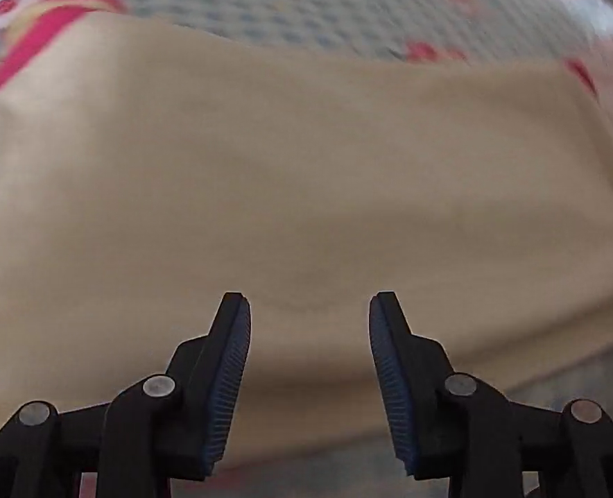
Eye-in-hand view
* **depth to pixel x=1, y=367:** 14 centimetres.
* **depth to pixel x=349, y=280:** 21 centimetres.
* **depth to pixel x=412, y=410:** 8 centimetres.
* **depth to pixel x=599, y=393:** 22 centimetres.
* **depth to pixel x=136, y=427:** 7 centimetres.
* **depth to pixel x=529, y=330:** 22 centimetres.
